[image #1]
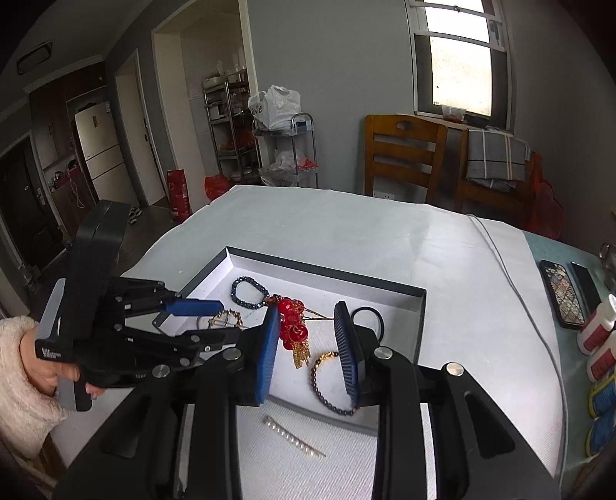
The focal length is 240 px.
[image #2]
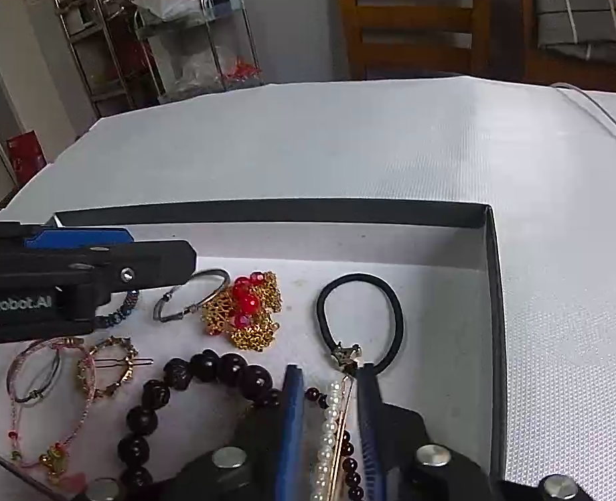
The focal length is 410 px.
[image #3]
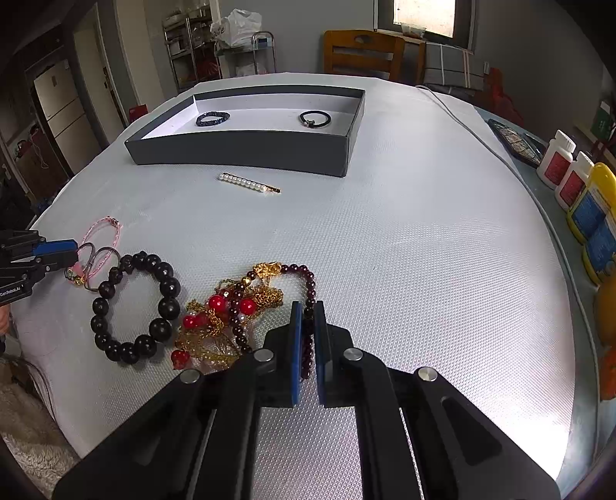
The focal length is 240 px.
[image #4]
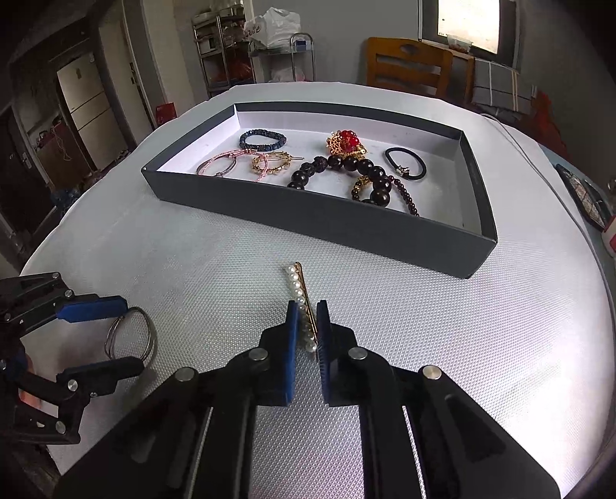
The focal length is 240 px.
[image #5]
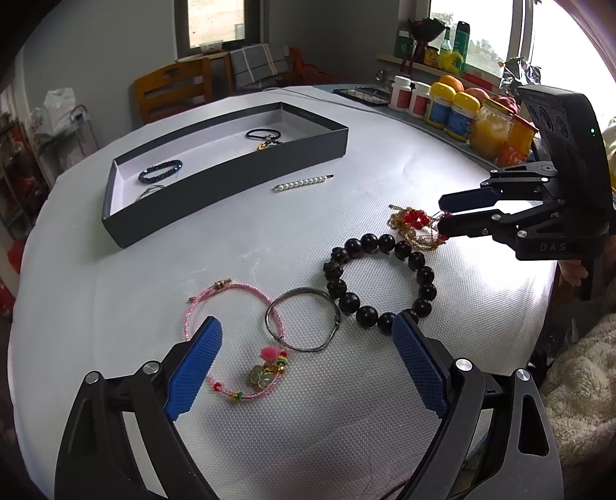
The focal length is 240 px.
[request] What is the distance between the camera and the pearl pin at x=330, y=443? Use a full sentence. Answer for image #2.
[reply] From the lens, the pearl pin at x=330, y=443 is about 14.2 centimeters away.
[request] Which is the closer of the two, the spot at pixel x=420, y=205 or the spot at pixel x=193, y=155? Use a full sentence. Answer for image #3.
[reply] Comparing the spot at pixel x=420, y=205 and the spot at pixel x=193, y=155, the smaller distance from the camera belongs to the spot at pixel x=420, y=205.
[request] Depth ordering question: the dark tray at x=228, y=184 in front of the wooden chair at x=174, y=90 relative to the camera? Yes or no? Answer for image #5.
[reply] yes
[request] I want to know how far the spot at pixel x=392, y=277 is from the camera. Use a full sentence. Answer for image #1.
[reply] The spot at pixel x=392, y=277 has a depth from the camera of 32.5 centimeters.
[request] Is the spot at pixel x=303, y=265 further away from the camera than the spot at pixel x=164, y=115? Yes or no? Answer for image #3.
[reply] no
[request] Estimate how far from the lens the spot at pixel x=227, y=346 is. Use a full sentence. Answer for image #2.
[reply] The range from the camera to the spot at pixel x=227, y=346 is 19.5 centimeters.
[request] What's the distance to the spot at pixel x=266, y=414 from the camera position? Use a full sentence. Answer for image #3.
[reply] In camera coordinates, the spot at pixel x=266, y=414 has a depth of 9.7 centimeters.
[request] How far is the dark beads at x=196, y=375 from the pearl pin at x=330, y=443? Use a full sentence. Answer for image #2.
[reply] A straight line from the dark beads at x=196, y=375 to the pearl pin at x=330, y=443 would be 6.9 centimeters long.
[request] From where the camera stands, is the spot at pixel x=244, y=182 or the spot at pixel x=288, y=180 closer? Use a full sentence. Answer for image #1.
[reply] Of the spot at pixel x=244, y=182 and the spot at pixel x=288, y=180, nearest the camera position is the spot at pixel x=288, y=180.
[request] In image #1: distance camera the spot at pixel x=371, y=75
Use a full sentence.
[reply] The spot at pixel x=371, y=75 is at a depth of 88.8 centimeters.
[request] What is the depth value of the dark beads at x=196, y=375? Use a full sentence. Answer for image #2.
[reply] In camera coordinates, the dark beads at x=196, y=375 has a depth of 17.5 centimeters.
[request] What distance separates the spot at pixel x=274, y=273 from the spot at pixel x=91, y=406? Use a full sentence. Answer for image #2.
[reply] Between the spot at pixel x=274, y=273 and the spot at pixel x=91, y=406, the distance is 12.2 centimeters.
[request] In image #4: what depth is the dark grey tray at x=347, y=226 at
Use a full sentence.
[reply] In camera coordinates, the dark grey tray at x=347, y=226 has a depth of 14.0 centimeters.
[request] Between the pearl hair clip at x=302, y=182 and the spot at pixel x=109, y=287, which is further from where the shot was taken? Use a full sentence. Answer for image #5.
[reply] Looking at the spot at pixel x=109, y=287 and the pearl hair clip at x=302, y=182, the one further back is the pearl hair clip at x=302, y=182.
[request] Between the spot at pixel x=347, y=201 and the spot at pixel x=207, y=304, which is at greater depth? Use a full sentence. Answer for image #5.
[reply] Of the spot at pixel x=347, y=201 and the spot at pixel x=207, y=304, the one with the larger depth is the spot at pixel x=347, y=201.
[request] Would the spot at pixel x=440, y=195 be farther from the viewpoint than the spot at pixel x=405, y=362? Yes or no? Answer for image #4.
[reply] yes
